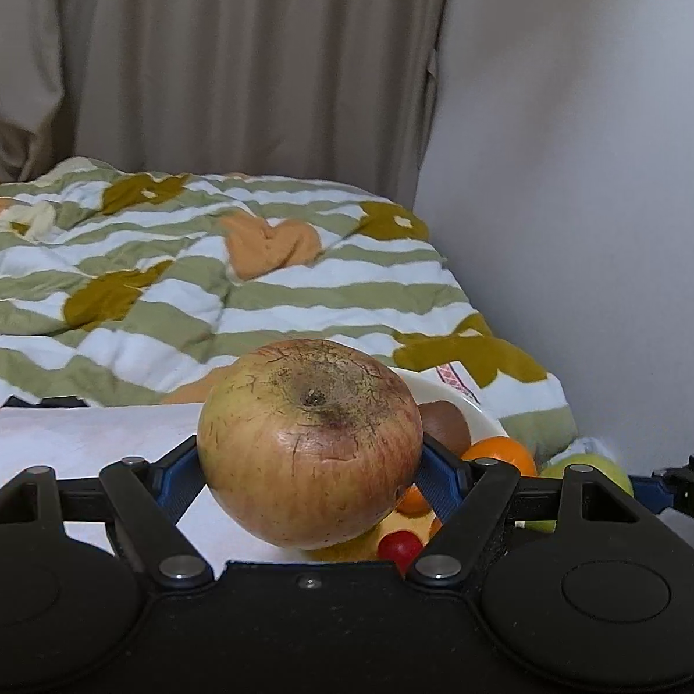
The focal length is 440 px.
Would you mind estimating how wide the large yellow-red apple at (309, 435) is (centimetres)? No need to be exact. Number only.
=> 6
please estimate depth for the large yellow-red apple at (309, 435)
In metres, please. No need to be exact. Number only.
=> 0.11
